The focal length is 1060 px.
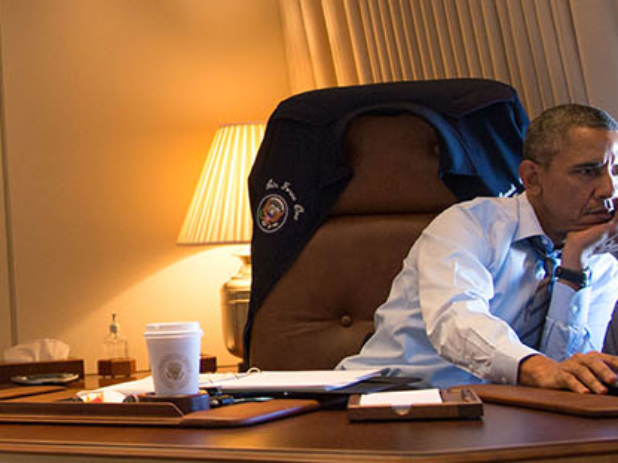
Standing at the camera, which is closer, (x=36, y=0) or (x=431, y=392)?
(x=431, y=392)

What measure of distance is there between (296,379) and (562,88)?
1.62 meters

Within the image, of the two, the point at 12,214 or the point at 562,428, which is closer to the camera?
the point at 562,428

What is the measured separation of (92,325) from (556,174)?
1952 millimetres

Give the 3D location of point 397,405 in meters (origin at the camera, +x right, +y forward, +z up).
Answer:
(0.10, 1.19, -0.20)

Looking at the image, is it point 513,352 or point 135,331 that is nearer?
point 513,352

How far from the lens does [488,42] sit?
3.08 metres

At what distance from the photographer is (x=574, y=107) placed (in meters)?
2.29

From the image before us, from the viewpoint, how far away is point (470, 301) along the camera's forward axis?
2.03m

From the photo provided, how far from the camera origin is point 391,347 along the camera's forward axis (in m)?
2.38

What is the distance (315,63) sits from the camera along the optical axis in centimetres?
360

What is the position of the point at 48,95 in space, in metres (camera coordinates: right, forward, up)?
(-0.89, 3.69, 0.46)

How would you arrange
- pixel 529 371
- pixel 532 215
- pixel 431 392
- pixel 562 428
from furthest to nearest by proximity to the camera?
pixel 532 215
pixel 529 371
pixel 431 392
pixel 562 428

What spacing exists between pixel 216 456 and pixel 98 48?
2.91 metres

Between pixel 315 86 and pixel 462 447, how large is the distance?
274cm

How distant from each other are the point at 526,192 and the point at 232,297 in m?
1.06

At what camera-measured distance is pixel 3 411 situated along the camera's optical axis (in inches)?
55.1

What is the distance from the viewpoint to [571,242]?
7.39 ft

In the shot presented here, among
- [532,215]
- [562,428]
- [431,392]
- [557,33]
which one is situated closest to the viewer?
[562,428]

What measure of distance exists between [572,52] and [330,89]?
0.67 meters

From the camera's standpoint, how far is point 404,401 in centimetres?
125

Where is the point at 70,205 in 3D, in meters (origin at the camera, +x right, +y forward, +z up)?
(-0.81, 3.68, 0.09)

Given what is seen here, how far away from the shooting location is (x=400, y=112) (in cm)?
261
